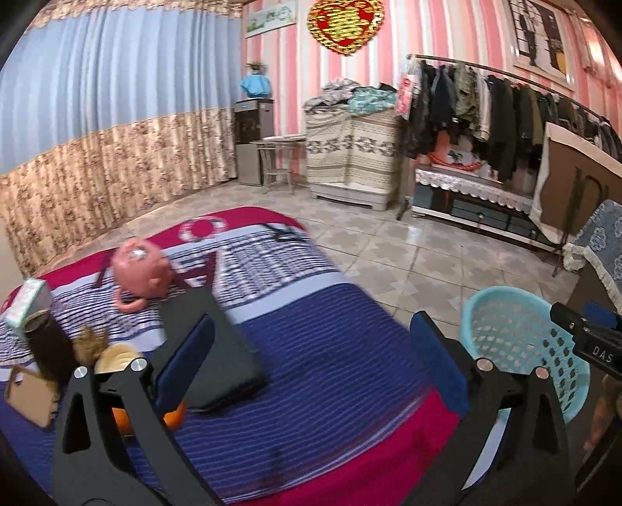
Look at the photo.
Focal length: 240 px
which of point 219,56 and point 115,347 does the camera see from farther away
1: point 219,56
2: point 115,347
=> 1
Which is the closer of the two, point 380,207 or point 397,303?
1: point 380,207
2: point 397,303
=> 2
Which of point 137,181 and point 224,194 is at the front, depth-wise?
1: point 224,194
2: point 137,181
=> 2
